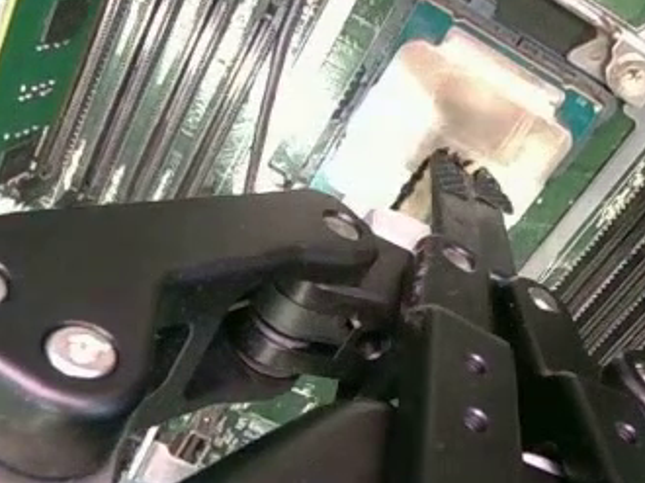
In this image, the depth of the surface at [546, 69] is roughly 15.7 cm.
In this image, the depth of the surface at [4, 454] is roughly 6.9 cm.
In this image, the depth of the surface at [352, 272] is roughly 11.0 cm.
